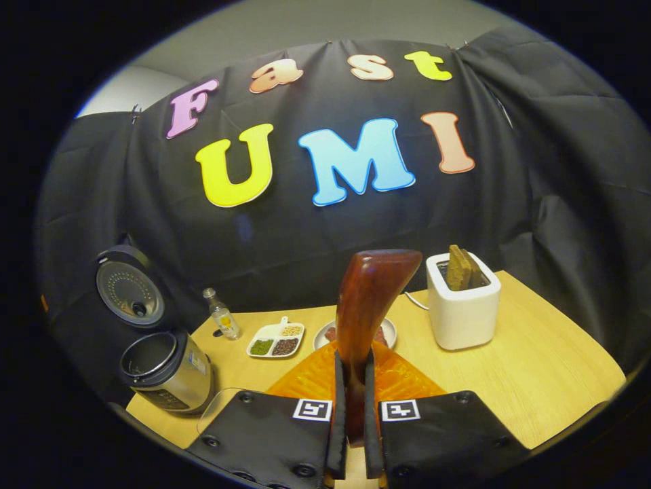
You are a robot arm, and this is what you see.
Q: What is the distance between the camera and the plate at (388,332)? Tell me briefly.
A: That's 481 millimetres.
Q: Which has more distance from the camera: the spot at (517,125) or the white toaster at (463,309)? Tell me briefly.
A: The spot at (517,125) is the more distant one.
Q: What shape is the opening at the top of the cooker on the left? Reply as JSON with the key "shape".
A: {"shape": "round"}
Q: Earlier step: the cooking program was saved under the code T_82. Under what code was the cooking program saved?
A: The cooking program was saved under the code T_82.
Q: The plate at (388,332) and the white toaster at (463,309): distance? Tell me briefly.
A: About 224 millimetres, straight-line.
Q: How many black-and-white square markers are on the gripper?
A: There are two black-and-white square markers on the gripper.
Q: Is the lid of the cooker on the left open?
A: Yes, it is open.
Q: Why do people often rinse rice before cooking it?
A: Rinsing washes off loose starch, so the cooked rice is less sticky.
